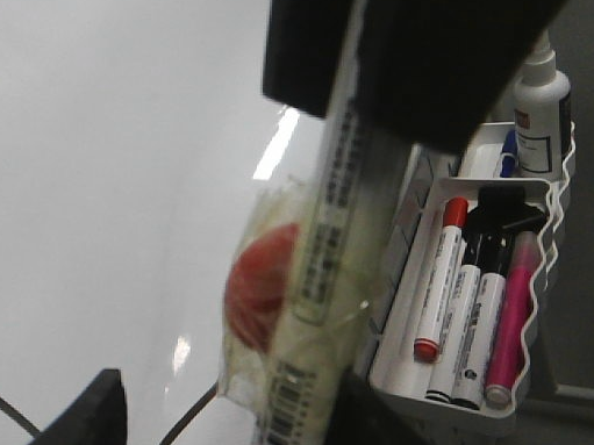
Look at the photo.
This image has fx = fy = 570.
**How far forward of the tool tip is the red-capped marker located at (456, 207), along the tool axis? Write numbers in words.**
Thirty-four centimetres

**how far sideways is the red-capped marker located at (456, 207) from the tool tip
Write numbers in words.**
Nineteen centimetres to the right

